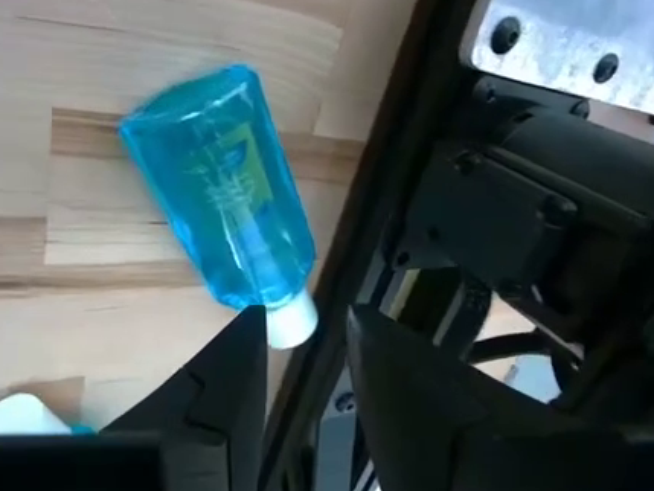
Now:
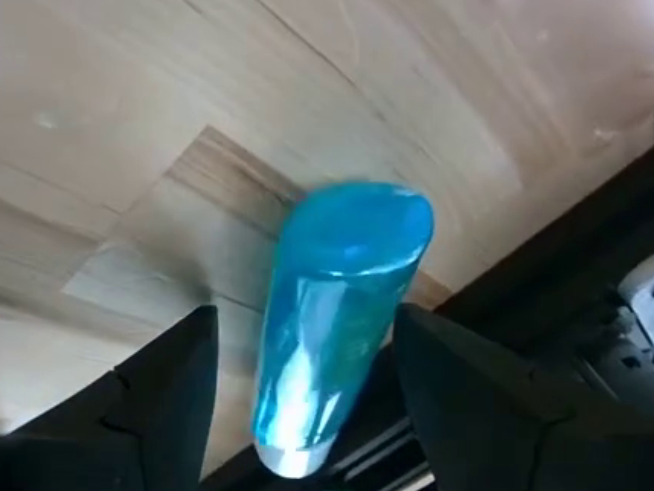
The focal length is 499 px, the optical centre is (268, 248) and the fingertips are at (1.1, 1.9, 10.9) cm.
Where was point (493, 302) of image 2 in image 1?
[392, 130]
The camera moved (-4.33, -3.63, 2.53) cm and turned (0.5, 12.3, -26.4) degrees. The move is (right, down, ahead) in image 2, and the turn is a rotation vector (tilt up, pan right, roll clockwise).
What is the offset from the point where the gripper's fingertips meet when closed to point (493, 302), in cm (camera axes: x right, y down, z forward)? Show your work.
Same point in image 1: (392, 130)
Lens distortion: small
Corrected for the turn = (392, 130) rotated by (-0.5, -12.3, 26.4) degrees = (322, 180)
Parallax in x = 322 - 493 = -171 px
Pixels from centre = 322 - 268 = 54 px
Depth = (focal length × move right - pixels from centre × move ahead) / parallax = (499 × (-4.33) - 54 × 2.53) / (-171) = (-2160.67 - 136.62) / (-171) = -2297.29 / (-171) = 13.4 cm
Right of the camera = (x - centre x) × depth / focal length = (493 - 268) × 13.4 / 499 = 6.0 cm
Down from the camera = (y - centre y) × depth / focal length = (302 - 248) × 13.4 / 499 = 1.5 cm
Offset = (right, down, depth) - fingertips = (6.0, 1.5, 13.4) - (1.1, 1.9, 10.9) = (4.9, -0.4, 2.5) cm
Between the fingers? no
